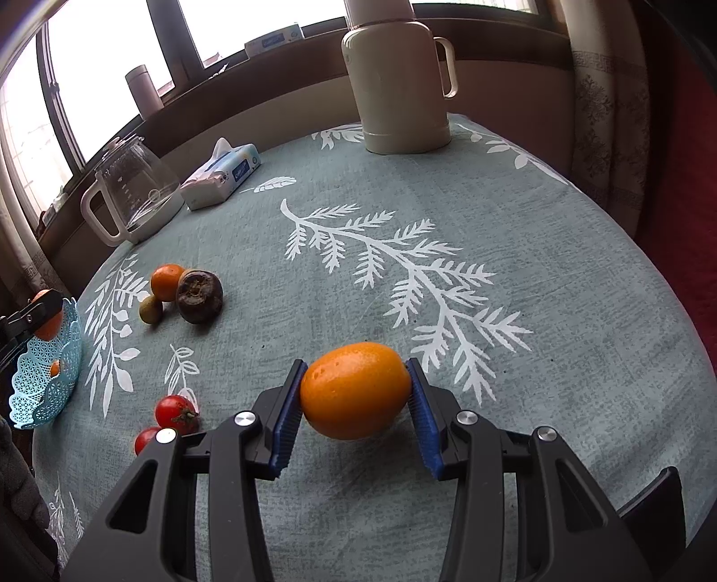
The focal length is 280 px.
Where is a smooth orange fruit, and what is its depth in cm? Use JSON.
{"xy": [354, 391], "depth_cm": 8.9}
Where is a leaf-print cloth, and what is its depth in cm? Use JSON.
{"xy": [466, 257], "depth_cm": 17.5}
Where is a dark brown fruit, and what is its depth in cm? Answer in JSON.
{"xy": [200, 296], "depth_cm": 19.2}
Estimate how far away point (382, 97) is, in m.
0.273
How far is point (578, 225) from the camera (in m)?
0.160
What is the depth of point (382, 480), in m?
0.102
